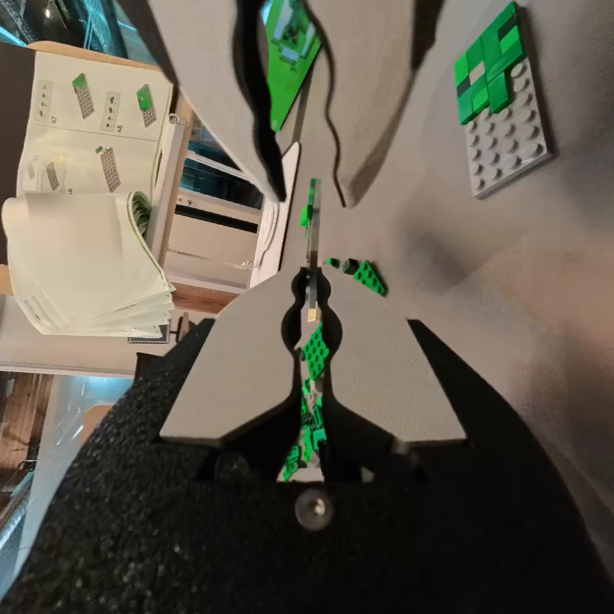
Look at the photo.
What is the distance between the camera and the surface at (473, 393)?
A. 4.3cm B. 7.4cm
B.
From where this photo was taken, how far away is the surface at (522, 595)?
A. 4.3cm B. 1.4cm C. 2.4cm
A.
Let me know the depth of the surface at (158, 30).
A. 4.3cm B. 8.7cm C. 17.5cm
B.
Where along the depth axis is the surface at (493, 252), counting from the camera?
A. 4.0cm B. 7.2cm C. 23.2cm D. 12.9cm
D.
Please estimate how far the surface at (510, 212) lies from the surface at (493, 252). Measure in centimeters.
1.7cm.
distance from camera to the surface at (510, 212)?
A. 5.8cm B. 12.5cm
B.
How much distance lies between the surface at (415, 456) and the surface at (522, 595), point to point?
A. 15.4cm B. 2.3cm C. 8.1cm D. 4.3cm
B.
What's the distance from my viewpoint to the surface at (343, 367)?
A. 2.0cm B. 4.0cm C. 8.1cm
C.
